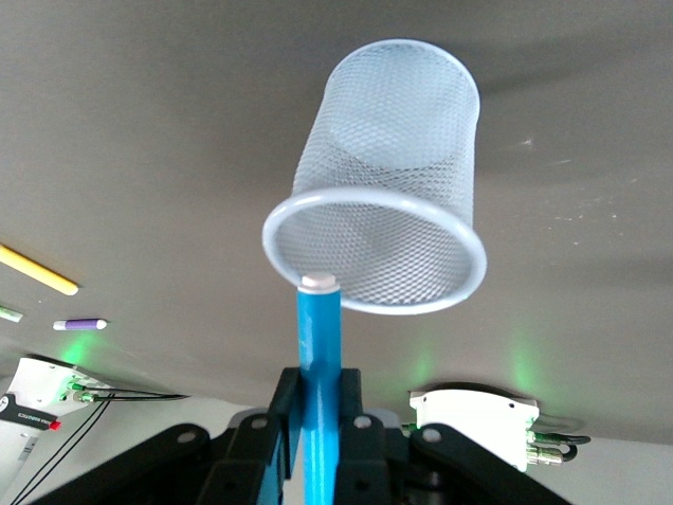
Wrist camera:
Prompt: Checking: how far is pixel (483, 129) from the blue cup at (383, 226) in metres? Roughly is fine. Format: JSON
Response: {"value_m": 0.07}

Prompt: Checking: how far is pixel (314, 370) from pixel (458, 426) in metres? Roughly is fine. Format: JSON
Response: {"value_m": 0.47}

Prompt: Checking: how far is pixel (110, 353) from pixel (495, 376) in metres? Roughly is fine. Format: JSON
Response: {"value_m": 0.74}

